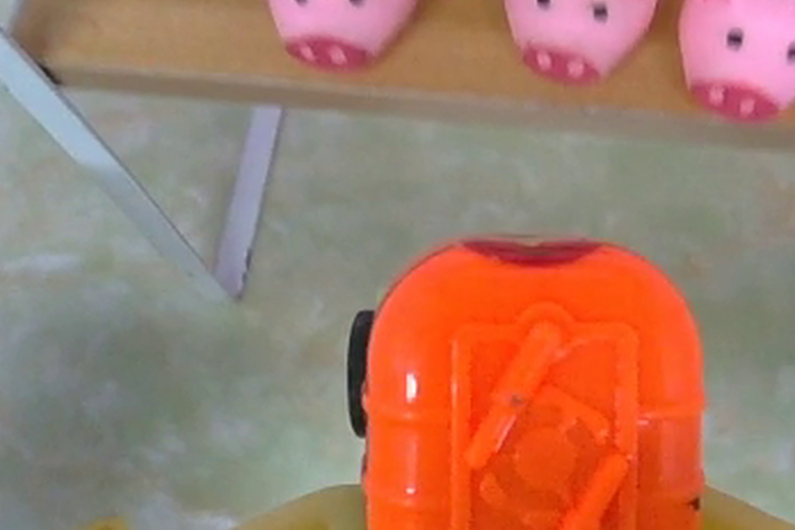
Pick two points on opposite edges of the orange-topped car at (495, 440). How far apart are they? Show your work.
Real size ~ 2.4 cm
Opposite edges: (368, 440), (700, 440)
Apparent size = 700 - 368 = 332 px
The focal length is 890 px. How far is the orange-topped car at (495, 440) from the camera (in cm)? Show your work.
Depth = focal length * real size / apparent size = 890 * 2.4 / 332 = 6.4 cm
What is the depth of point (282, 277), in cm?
34.1
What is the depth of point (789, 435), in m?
0.316
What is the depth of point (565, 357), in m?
0.064
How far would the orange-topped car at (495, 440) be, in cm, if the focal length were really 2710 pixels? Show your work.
Depth = focal length * real size / apparent size = 2710 * 2.4 / 332 = 19.6 cm
